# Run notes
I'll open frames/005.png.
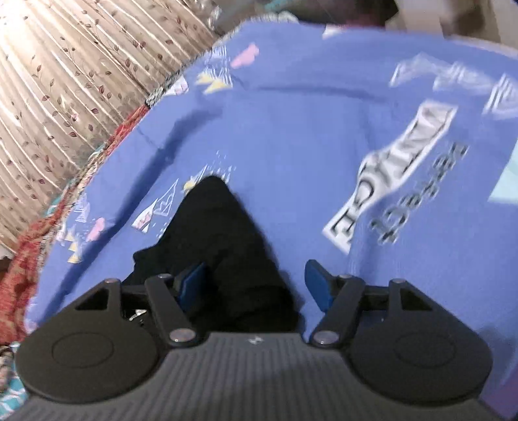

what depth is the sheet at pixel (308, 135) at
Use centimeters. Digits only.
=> 24.7
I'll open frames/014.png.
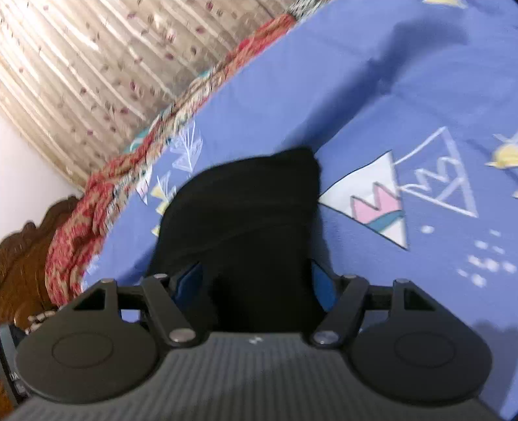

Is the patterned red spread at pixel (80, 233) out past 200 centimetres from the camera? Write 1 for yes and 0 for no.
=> 0
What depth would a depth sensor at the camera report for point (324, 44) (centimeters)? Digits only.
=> 24.7
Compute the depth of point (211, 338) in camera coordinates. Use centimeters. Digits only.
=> 5.5
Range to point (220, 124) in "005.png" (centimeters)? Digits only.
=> 43.1
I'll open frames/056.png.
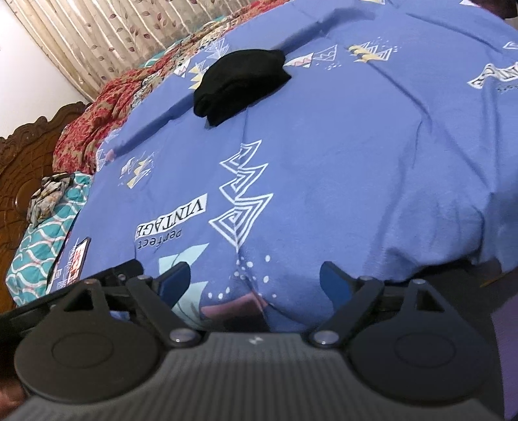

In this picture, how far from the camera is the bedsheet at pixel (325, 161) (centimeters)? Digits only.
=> 21.3
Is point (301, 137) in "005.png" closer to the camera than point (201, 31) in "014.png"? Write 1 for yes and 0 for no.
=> 1
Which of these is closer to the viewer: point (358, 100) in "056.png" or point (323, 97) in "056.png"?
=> point (358, 100) in "056.png"
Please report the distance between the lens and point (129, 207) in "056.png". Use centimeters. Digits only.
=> 44.9
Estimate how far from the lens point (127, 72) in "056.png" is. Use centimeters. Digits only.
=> 103.1
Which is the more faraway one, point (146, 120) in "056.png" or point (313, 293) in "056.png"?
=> point (146, 120) in "056.png"
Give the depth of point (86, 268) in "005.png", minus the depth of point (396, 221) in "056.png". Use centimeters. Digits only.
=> 32.9
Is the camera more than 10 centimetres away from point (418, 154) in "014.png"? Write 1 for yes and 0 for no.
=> 1
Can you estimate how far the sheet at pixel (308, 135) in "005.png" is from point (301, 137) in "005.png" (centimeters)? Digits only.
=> 1.1
